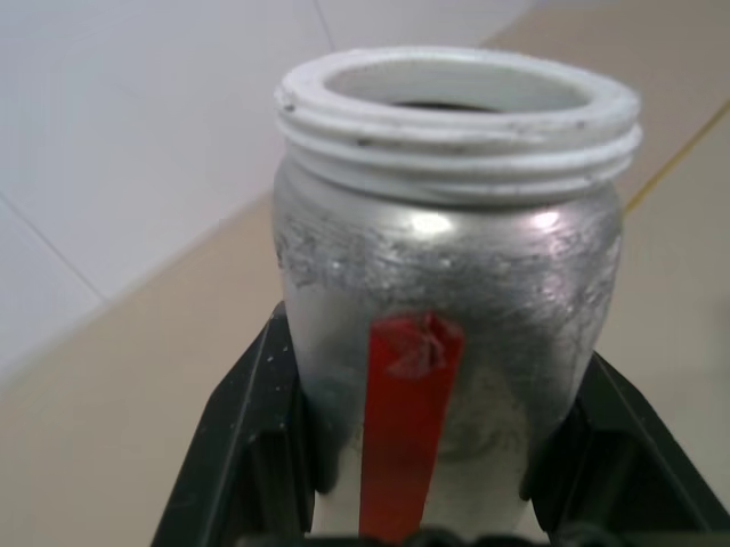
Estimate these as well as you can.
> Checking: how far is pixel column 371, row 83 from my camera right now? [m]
Roughly 0.063 m from the viewpoint.
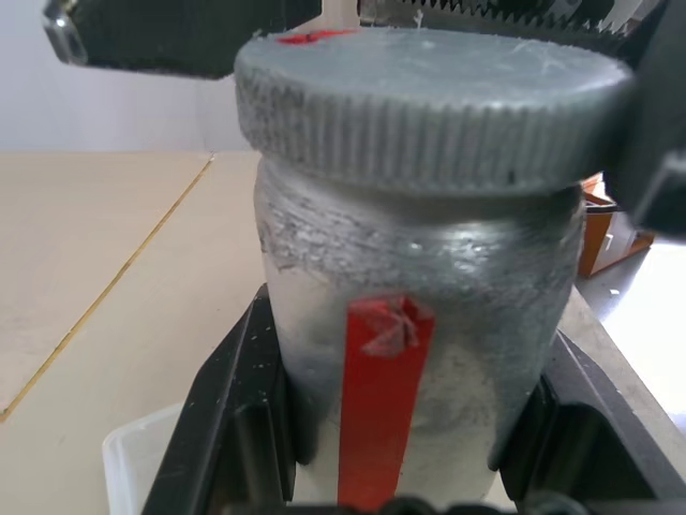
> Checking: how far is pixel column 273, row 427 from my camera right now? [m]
Roughly 0.061 m from the viewpoint.
